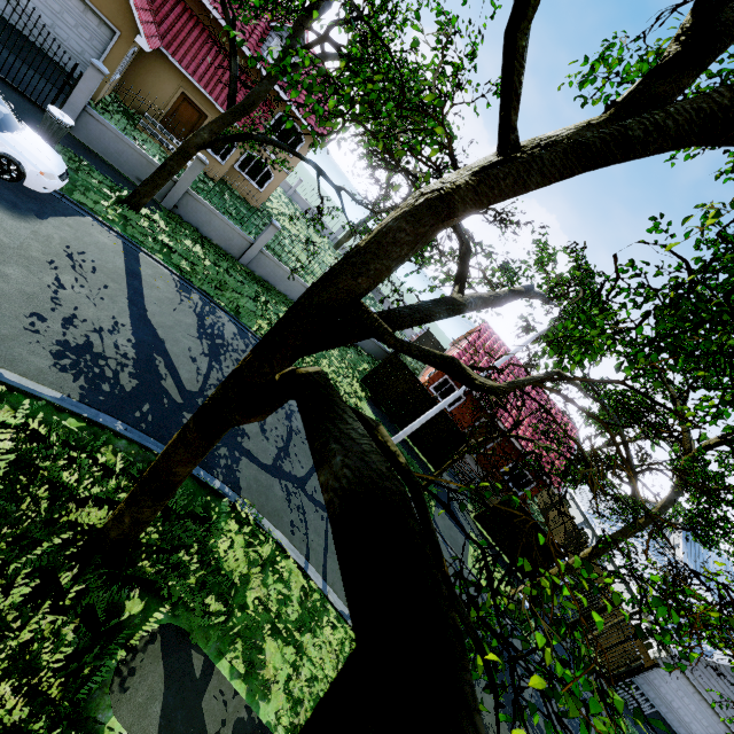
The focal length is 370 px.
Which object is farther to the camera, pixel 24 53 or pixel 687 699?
pixel 687 699

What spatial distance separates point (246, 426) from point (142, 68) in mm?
19595

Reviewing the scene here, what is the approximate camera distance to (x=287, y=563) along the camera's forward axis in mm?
8062

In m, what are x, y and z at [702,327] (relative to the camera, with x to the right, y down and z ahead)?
(3.86, -0.45, 4.22)

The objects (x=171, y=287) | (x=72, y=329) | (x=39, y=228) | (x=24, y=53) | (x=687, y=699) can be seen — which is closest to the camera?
(x=72, y=329)

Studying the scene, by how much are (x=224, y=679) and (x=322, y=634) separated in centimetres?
243

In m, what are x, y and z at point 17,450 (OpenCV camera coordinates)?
(-5.19, 1.23, 5.45)

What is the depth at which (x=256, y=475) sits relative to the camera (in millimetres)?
9078

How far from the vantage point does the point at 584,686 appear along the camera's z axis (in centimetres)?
289

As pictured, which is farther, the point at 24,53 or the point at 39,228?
the point at 24,53

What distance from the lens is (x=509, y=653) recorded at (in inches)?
116

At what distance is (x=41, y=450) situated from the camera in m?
5.66

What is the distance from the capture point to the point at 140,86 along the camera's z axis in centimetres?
1831

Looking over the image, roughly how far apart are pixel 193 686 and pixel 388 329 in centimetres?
592

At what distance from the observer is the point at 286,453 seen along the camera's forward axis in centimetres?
1056

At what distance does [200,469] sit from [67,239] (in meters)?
6.92

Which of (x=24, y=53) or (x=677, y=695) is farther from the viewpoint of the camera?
(x=677, y=695)

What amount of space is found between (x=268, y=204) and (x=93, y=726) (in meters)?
30.3

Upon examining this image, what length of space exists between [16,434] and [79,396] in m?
1.36

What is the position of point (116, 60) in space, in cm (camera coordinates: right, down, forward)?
(-1009, -1236, 1478)

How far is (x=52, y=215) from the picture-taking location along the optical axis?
948 cm

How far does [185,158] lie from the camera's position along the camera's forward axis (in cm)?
1189

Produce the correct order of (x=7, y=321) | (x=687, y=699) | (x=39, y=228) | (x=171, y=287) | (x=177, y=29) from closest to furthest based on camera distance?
(x=7, y=321) → (x=39, y=228) → (x=171, y=287) → (x=177, y=29) → (x=687, y=699)
